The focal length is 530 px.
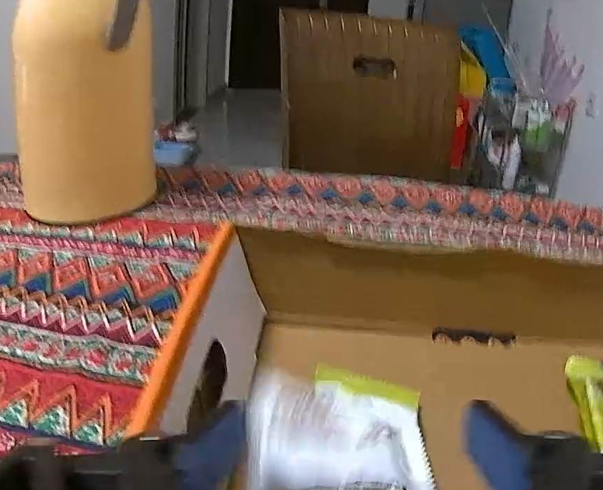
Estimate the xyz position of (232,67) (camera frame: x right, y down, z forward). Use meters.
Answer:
(-0.639, -1.600, 4.553)

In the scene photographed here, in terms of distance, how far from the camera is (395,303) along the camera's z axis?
32.5 cm

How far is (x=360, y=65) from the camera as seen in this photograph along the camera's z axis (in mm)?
1046

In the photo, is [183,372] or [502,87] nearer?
[183,372]

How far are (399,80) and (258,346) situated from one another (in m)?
0.869

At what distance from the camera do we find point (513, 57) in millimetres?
2508

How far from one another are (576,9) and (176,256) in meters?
2.019

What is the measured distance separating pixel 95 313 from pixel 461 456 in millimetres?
247

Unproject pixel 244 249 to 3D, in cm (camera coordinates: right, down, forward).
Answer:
(-3.4, 0.3, 31.5)

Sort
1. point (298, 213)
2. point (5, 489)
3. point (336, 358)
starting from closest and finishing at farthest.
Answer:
point (5, 489) < point (336, 358) < point (298, 213)

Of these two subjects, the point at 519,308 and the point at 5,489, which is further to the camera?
the point at 519,308

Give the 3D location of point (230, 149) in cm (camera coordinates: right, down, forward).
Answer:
(-42.4, -56.8, 307.8)

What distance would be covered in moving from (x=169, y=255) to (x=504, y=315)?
0.833 feet

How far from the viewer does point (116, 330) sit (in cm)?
32.0

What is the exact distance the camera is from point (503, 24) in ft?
8.609

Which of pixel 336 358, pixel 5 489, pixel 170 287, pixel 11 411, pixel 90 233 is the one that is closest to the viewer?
pixel 5 489

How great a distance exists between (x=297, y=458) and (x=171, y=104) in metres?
3.379

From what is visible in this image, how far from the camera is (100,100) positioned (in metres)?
0.418

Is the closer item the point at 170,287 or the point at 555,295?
the point at 555,295

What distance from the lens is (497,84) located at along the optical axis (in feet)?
7.511

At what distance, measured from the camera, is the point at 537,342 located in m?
0.326

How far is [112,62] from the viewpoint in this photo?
1.337 feet

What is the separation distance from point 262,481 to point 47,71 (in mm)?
373
